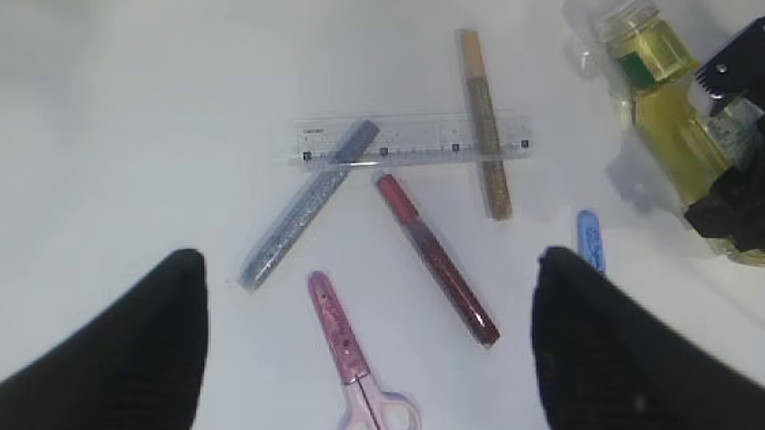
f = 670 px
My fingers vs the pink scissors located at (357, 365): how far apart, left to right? Left by 0.2 in.
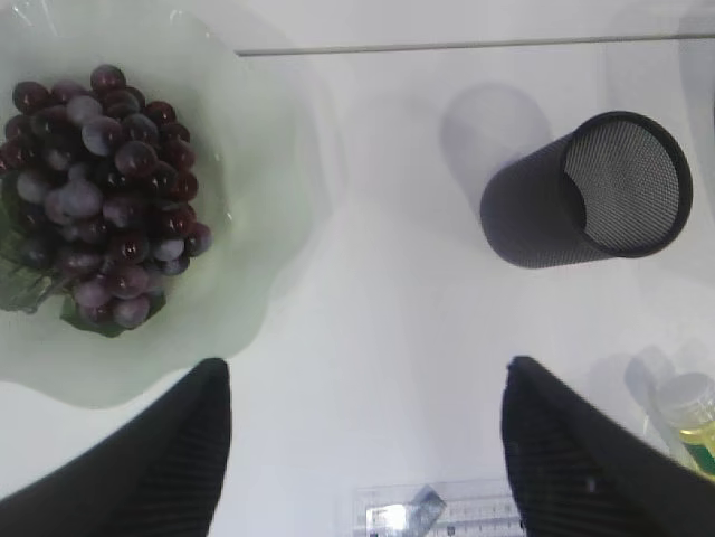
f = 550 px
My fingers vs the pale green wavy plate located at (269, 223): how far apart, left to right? Left by 2.2 in.
